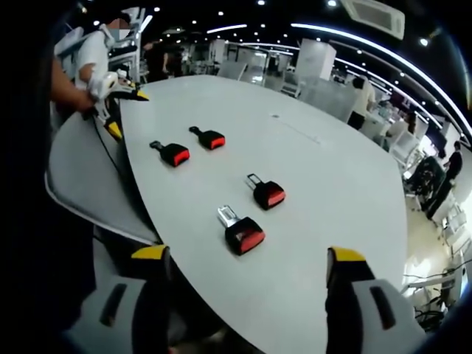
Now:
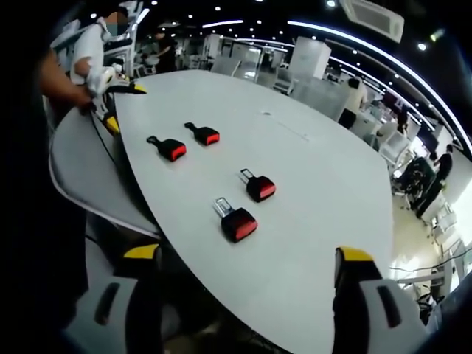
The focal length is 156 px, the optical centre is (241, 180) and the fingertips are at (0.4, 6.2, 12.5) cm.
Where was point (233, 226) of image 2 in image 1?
[238, 238]
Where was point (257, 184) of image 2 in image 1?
[265, 191]
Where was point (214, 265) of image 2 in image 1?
[216, 279]
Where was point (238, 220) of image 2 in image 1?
[244, 230]
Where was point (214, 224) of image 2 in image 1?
[218, 235]
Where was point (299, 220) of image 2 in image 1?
[310, 229]
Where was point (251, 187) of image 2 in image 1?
[258, 194]
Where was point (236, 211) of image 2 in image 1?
[241, 220]
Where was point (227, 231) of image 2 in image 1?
[231, 242]
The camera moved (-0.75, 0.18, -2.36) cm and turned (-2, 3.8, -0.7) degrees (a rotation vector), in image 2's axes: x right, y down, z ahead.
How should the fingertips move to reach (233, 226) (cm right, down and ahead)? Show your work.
Match in image 1: (238, 238)
Lens distortion: small
Without the rotation = (238, 238) rotated by (2, -3.8, 0.7) degrees = (227, 232)
Shift in x = 227 - 233 = -6 px, too small to triangulate
Estimated depth ≈ 24.1 cm
Right of the camera ≈ -1.3 cm
Down from the camera ≈ 7.5 cm
Offset = (right, down, depth) - fingertips = (-1.3, 7.5, 24.1) - (0.4, 6.2, 12.5) = (-1.7, 1.3, 11.6) cm
If I closed now, would that point be between the fingertips? no
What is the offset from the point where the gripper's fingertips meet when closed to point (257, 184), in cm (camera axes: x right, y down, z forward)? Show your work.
Match in image 1: (265, 191)
Lens distortion: small
Without the rotation = (265, 191) rotated by (2, -3.8, 0.7) degrees = (254, 186)
Shift in x = 254 - 257 = -3 px, too small to triangulate
Estimated depth ≈ 31.3 cm
Right of the camera = (x - centre x) · depth / focal length = (257 - 241) · 31.3 / 156 = 3.2 cm
Down from the camera = (y - centre y) · depth / focal length = (184 - 180) · 31.3 / 156 = 0.8 cm
Offset = (right, down, depth) - fingertips = (3.2, 0.8, 31.3) - (0.4, 6.2, 12.5) = (2.8, -5.4, 18.8) cm
If I closed now, would that point be between the fingertips? no
